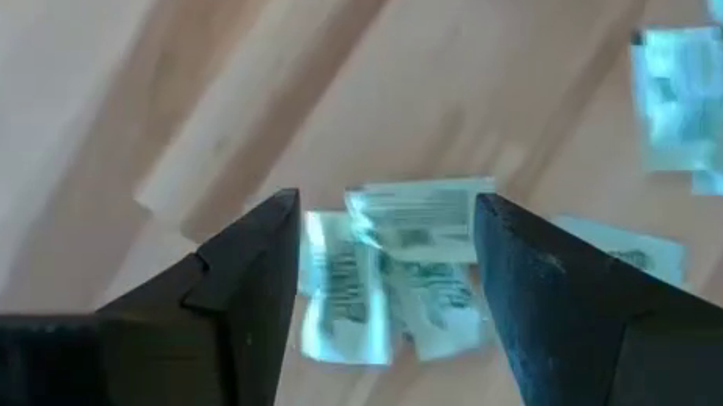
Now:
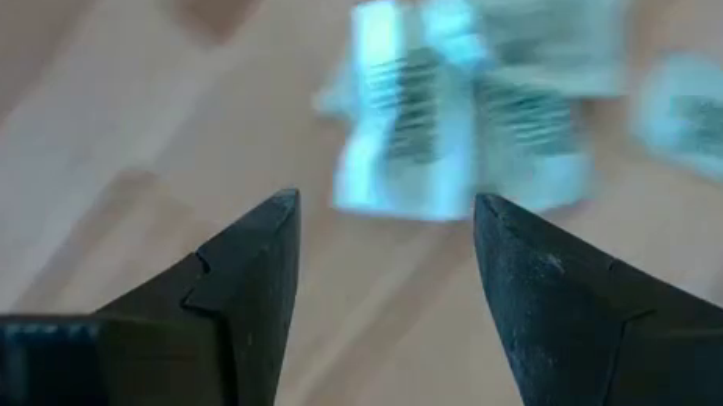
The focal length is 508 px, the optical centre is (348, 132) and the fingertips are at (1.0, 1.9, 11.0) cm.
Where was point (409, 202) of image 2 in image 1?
[350, 353]
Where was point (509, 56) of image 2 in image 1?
[409, 240]
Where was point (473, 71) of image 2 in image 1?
[383, 254]
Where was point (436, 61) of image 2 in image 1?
[356, 250]
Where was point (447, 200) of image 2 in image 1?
[379, 351]
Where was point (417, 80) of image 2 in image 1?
[344, 264]
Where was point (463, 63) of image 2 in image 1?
[375, 249]
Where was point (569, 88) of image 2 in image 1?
[457, 259]
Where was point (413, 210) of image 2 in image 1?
[353, 359]
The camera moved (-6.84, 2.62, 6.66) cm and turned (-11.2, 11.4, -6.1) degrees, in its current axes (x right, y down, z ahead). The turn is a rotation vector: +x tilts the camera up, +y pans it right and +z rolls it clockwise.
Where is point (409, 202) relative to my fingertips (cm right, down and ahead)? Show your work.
In image 1: (350, 353)
Lens distortion: small
Corrected for the turn = (350, 353) rotated by (11.2, -11.4, 6.1) degrees = (233, 240)
Disparity in x = 233 - 409 = -176 px
Pixels from centre = 233 - 348 = -115 px
Depth = (focal length * move right - pixels from centre * move ahead) / disparity = (508 * (-6.84) - (-115) * 6.66) / (-176) = (-3474.72 - (-765.9)) / (-176) = -2708.82 / (-176) = 15.4 cm
Right of the camera = (x - centre x) * depth / focal length = (409 - 348) * 15.4 / 508 = 1.8 cm
Down from the camera = (y - centre y) * depth / focal length = (202 - 132) * 15.4 / 508 = 2.1 cm
Offset = (right, down, depth) - fingertips = (1.8, 2.1, 15.4) - (1.0, 1.9, 11.0) = (0.8, 0.2, 4.4) cm
Between the fingers? no
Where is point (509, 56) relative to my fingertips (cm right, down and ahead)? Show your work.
In image 1: (409, 240)
Lens distortion: small
Corrected for the turn = (409, 240) rotated by (11.2, -11.4, 6.1) degrees = (301, 139)
Disparity in x = 301 - 509 = -208 px
Pixels from centre = 301 - 348 = -47 px
Depth = (focal length * move right - pixels from centre * move ahead) / disparity = (508 * (-6.84) - (-47) * 6.66) / (-208) = (-3474.72 - (-313.02)) / (-208) = -3161.7 / (-208) = 15.2 cm
Right of the camera = (x - centre x) * depth / focal length = (509 - 348) * 15.2 / 508 = 4.8 cm
Down from the camera = (y - centre y) * depth / focal length = (56 - 132) * 15.2 / 508 = -2.3 cm
Offset = (right, down, depth) - fingertips = (4.8, -2.3, 15.2) - (1.0, 1.9, 11.0) = (3.8, -4.2, 4.2) cm
Between the fingers? no
